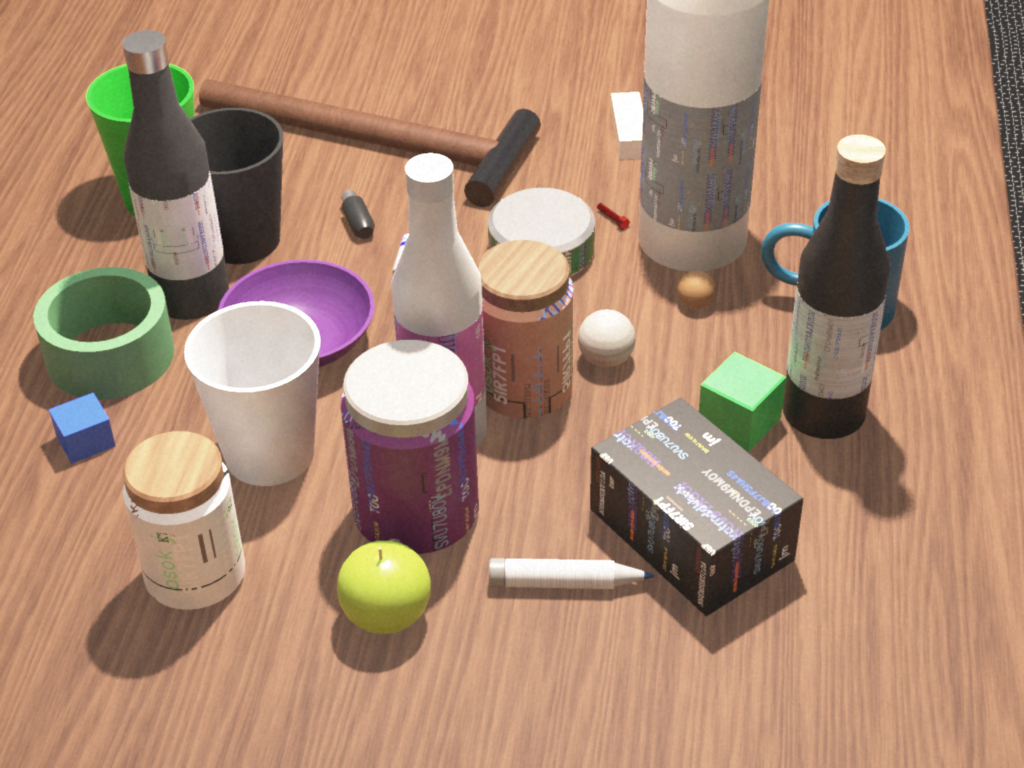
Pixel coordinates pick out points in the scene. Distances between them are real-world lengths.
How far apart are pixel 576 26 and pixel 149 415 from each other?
2.014 ft

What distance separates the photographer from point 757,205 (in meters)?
1.45

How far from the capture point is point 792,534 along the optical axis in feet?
3.76

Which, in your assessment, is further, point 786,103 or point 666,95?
point 786,103

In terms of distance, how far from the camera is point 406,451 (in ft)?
3.63

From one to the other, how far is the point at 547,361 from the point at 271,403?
199 mm

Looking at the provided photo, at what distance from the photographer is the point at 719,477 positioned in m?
1.14

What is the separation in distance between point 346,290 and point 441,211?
24.9 centimetres

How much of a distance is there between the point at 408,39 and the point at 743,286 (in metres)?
0.46

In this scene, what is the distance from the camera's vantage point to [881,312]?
119.1 centimetres

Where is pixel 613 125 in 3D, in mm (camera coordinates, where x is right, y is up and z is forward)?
(89, 226, 1538)

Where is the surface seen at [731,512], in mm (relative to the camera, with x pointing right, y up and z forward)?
(140, -82, 1119)

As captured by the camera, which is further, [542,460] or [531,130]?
[531,130]

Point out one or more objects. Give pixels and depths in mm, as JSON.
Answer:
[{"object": "cube", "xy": [743, 399], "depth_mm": 1221}, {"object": "ball", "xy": [606, 338], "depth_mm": 1282}]

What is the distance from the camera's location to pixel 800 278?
118.4cm

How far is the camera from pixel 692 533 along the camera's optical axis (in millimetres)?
1107

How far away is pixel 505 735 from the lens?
107.2cm
